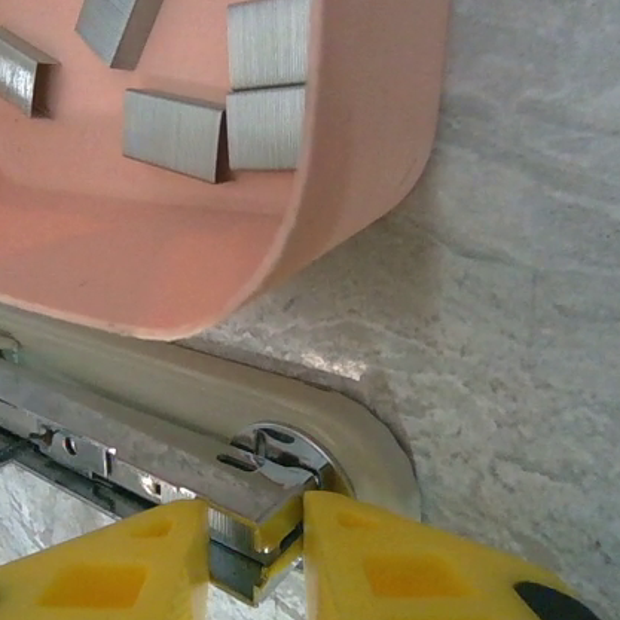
| the stapler along-axis offset from the jaw tips | 1 inch. |
| the stapler left/right from fingers | Left: 1 inch. |
| the pink tray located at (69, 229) lateral side relative to the gripper | Left. |
| end effector aim correction toward the staples | Left: 1 inch, up: 2 inches. |
